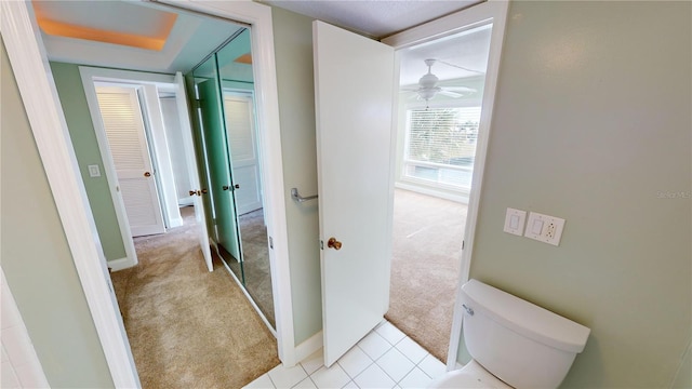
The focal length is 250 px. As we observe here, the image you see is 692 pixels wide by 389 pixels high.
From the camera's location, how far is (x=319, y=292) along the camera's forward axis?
170 cm

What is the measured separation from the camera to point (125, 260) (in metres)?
2.73

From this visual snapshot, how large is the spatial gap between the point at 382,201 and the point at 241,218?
1402mm

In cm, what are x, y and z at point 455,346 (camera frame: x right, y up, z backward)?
(63, -88, -146)

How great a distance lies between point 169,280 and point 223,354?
4.04ft

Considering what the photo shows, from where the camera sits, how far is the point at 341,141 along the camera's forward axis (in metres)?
1.33

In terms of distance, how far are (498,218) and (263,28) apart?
1.38 meters

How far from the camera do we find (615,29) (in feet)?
2.68

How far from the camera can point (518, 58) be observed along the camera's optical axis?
1007 mm

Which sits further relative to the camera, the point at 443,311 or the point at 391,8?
the point at 443,311

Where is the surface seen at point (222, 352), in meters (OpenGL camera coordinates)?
(-0.85, -1.08, -1.73)

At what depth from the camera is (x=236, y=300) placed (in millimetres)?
2225

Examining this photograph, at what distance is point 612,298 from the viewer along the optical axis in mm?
958

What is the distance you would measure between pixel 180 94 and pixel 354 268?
86.9 inches

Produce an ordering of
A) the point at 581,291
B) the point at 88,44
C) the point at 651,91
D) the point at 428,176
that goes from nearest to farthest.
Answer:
the point at 651,91 < the point at 581,291 < the point at 88,44 < the point at 428,176

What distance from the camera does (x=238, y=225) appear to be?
2373 mm

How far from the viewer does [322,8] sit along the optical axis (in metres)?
1.20

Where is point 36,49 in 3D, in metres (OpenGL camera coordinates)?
(-0.88, 0.41, -0.72)

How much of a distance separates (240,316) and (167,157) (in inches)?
110

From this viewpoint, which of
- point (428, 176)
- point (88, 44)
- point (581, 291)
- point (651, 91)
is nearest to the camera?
point (651, 91)

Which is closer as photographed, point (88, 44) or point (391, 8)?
point (391, 8)

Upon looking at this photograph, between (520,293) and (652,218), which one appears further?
(520,293)

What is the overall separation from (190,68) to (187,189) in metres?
3.15
